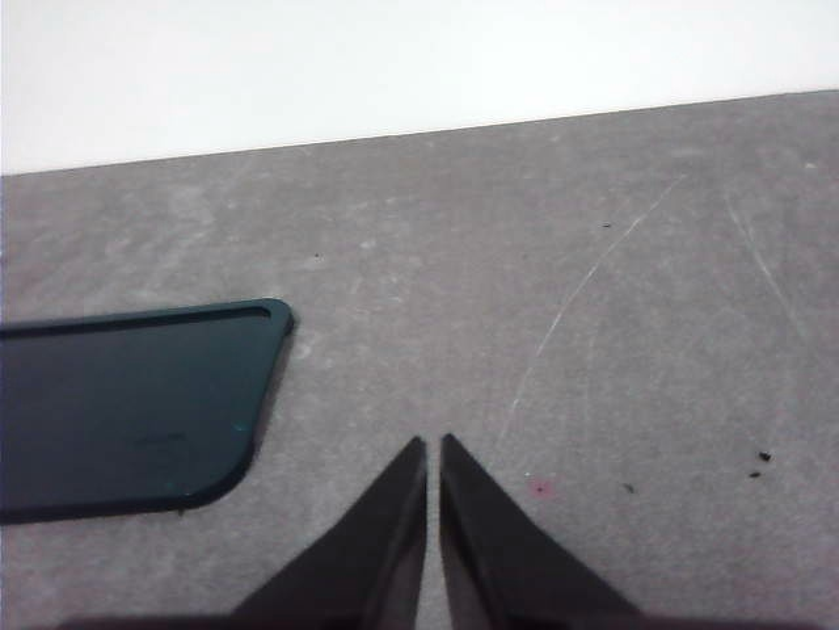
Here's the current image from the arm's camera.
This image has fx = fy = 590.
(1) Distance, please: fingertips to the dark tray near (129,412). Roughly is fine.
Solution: 0.25 m
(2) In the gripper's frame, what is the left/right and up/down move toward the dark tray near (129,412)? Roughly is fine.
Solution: 0.16 m to the left and 0.09 m down
